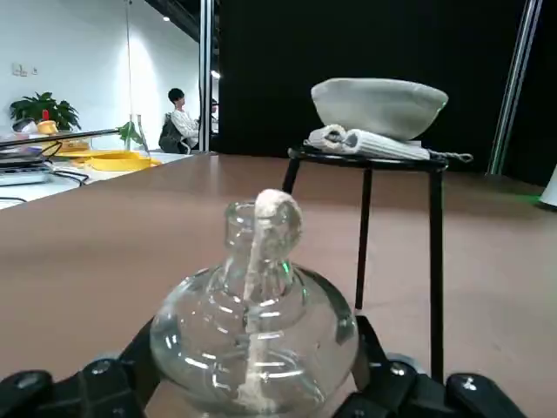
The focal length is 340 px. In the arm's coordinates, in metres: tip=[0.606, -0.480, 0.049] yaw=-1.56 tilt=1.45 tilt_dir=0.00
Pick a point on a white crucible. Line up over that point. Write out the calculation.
White crucible: at (379, 104)
Spot straight below the gripper: (259, 410)
Offset right in the picture: about 0.046 m
Offset up in the picture: about 0.012 m
Picture right, in the arm's axes = (cos(yaw), sin(yaw)) = (cos(-1.56), sin(-1.56)) = (0.011, -1.000)
Picture up, in the arm's axes = (-sin(yaw), cos(yaw)) = (1.000, 0.011)
Move = offset right * picture right + offset up * picture up = 0.046 * (0.011, -1.000) + 0.012 * (1.000, 0.011) = (0.013, -0.046) m
Target = tip + move = (0.606, -0.480) + (0.013, -0.046) = (0.619, -0.526) m
Distance to move = sqrt(0.013^2 + (-0.046)^2) = 0.048 m
Already lined up (within 0.02 m)? 0.048 >= 0.02, so no
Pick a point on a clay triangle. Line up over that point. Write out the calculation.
Clay triangle: at (365, 144)
Spot straight below the gripper: (259, 410)
Offset right in the picture: about 0.041 m
Offset up in the picture: about 0.006 m
Picture right, in the arm's axes = (cos(yaw), sin(yaw)) = (cos(-1.56), sin(-1.56)) = (0.011, -1.000)
Picture up, in the arm's axes = (-sin(yaw), cos(yaw)) = (1.000, 0.011)
Move = offset right * picture right + offset up * picture up = 0.041 * (0.011, -1.000) + 0.006 * (1.000, 0.011) = (0.006, -0.041) m
Target = tip + move = (0.606, -0.480) + (0.006, -0.041) = (0.612, -0.521) m
Distance to move = sqrt(0.006^2 + (-0.041)^2) = 0.041 m
Already lined up (within 0.02 m)? 0.041 >= 0.02, so no
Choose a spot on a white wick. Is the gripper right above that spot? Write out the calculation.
White wick: at (275, 204)
Spot straight below the gripper: (259, 410)
Offset right in the picture: about 0.005 m
Offset up in the picture: about -0.028 m (measured parallel to the ground, though from here the point appears above the landing spot)
Picture right, in the arm's axes = (cos(yaw), sin(yaw)) = (cos(-1.56), sin(-1.56)) = (0.011, -1.000)
Picture up, in the arm's axes = (-sin(yaw), cos(yaw)) = (1.000, 0.011)
Move = offset right * picture right + offset up * picture up = 0.005 * (0.011, -1.000) + (-0.028) * (1.000, 0.011) = (-0.028, -0.005) m
Target = tip + move = (0.606, -0.480) + (-0.028, -0.005) = (0.578, -0.485) m
Distance to move = sqrt((-0.028)^2 + (-0.005)^2) = 0.028 m
Lined up (within 0.02 m)? 0.028 >= 0.02, so no
